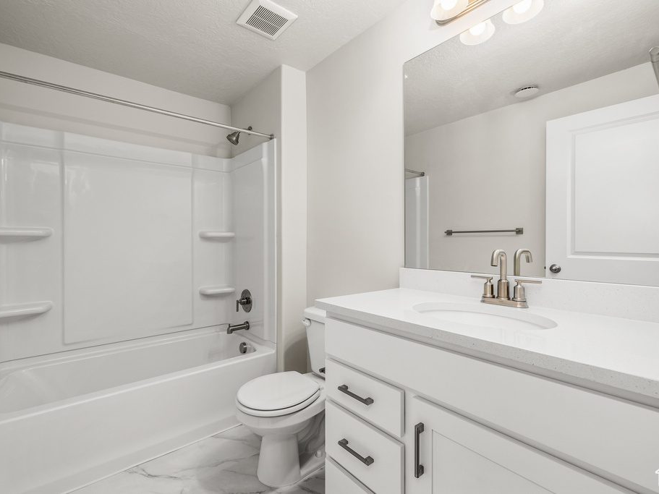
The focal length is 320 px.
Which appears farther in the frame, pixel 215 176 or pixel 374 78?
pixel 215 176

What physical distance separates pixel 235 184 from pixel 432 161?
165cm

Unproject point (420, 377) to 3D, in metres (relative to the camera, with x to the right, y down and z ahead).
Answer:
(0.24, 0.35, 0.86)

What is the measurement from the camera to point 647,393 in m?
0.54

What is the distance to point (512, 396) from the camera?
2.27 feet

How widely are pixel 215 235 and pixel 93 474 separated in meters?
1.55

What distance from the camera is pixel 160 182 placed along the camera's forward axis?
7.58ft

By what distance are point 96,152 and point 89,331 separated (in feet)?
3.83

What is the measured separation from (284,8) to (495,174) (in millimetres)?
1279

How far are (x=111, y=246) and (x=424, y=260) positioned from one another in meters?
2.01

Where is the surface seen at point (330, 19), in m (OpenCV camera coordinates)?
(0.00, -1.18, 1.67)

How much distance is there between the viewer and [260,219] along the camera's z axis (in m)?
2.22

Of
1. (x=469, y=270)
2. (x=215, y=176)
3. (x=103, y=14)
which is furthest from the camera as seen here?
(x=215, y=176)

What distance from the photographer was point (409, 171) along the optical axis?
1565mm

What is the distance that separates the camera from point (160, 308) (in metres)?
2.31

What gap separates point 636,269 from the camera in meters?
0.97

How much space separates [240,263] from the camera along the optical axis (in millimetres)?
2502

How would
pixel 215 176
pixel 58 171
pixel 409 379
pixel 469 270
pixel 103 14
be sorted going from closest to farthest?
pixel 409 379, pixel 469 270, pixel 103 14, pixel 58 171, pixel 215 176

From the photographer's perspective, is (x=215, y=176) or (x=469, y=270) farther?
(x=215, y=176)

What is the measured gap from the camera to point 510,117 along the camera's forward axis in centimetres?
124

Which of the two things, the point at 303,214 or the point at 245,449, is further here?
the point at 303,214

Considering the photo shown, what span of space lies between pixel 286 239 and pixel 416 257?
0.91 m

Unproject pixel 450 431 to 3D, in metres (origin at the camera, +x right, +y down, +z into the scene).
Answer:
(0.29, 0.45, 0.80)
